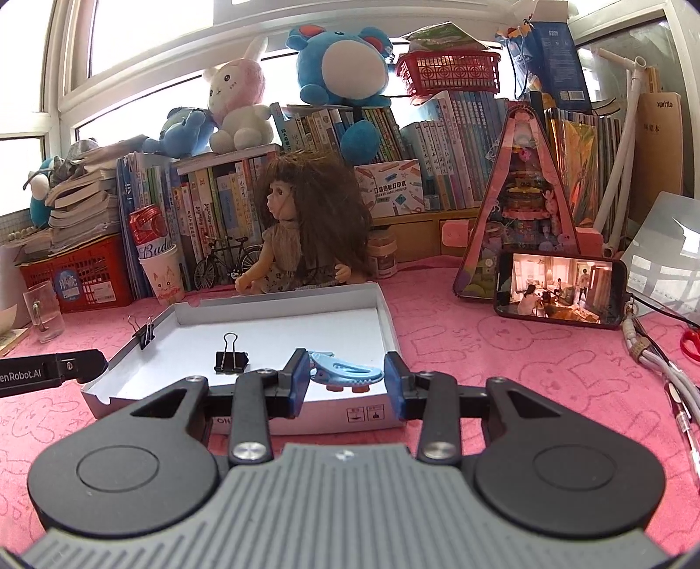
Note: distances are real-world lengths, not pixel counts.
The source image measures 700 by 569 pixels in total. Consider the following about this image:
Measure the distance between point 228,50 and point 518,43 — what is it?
2.237ft

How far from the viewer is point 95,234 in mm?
512

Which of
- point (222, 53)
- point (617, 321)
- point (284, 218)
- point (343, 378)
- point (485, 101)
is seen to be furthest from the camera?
point (222, 53)

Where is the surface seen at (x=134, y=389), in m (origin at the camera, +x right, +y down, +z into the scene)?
(-0.228, 0.118, 0.283)

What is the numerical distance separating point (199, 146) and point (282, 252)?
34.2 centimetres

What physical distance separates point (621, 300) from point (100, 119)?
1234mm

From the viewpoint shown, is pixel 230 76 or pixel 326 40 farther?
pixel 230 76

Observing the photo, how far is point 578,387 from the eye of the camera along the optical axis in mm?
220

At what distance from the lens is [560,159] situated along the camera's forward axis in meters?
0.50

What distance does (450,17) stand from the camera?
588 mm

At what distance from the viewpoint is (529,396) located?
0.08 metres

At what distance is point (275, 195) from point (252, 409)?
1.463 feet

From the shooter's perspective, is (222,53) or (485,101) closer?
(485,101)

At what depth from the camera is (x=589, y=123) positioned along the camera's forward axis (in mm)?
468

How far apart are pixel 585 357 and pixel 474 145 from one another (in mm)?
459

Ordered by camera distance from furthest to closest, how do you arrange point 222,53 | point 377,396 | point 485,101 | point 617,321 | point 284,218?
point 222,53, point 485,101, point 284,218, point 617,321, point 377,396

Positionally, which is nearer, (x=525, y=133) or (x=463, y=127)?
(x=525, y=133)

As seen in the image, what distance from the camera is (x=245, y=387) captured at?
0.09 metres

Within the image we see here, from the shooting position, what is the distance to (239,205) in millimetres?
605

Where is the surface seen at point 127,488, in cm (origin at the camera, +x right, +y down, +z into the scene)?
(-3.8, 3.6, 3.8)

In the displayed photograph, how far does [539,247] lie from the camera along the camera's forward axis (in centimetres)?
36.3

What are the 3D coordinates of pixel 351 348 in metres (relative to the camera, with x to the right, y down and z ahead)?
(0.006, 0.073, 0.344)

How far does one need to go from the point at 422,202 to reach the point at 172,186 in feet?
1.59
